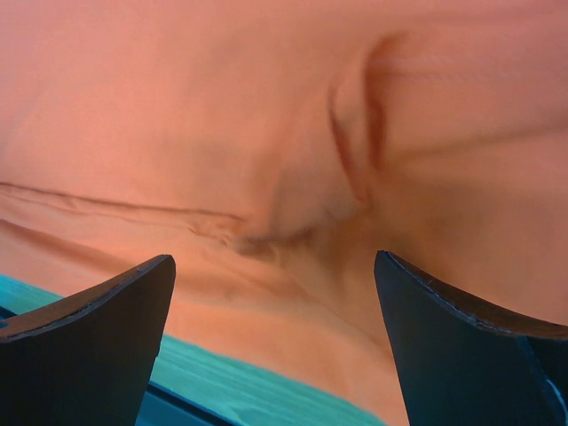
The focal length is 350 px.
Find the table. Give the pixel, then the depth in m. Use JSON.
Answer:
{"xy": [240, 385], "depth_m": 0.250}

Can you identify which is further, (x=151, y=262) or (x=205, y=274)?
(x=205, y=274)

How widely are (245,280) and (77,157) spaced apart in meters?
0.138

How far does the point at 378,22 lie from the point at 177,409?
0.321 metres

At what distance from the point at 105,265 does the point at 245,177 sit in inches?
6.02

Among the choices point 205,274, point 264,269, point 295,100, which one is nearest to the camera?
point 295,100

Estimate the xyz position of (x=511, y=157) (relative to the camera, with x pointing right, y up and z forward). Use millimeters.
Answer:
(84, 22, 129)

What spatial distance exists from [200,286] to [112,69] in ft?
0.448

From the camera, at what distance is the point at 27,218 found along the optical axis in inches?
11.08

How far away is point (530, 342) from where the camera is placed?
0.055 m

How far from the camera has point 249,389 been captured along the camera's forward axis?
0.248m

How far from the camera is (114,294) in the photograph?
98 millimetres

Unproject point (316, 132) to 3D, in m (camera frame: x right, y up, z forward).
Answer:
(0.014, 0.037, 0.156)

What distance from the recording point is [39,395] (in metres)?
0.069

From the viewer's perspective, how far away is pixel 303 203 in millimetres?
172

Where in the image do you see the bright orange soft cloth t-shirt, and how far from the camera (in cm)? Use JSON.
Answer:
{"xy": [221, 115], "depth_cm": 17.2}

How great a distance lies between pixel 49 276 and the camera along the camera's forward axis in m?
0.303

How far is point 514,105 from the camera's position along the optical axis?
0.401ft

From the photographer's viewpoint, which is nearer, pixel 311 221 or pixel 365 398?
pixel 311 221
